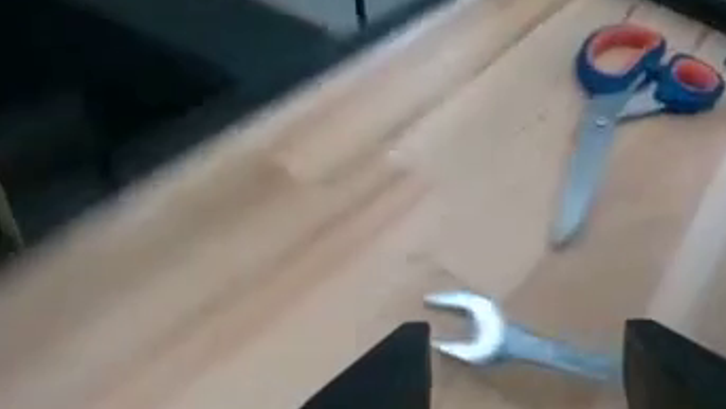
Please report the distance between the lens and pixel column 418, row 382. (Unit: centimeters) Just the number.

9

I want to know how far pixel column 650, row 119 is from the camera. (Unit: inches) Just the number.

14

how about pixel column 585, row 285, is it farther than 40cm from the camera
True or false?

false

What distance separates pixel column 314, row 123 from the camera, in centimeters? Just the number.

32

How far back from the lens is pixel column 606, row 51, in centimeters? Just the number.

40

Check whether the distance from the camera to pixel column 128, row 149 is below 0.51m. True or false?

true

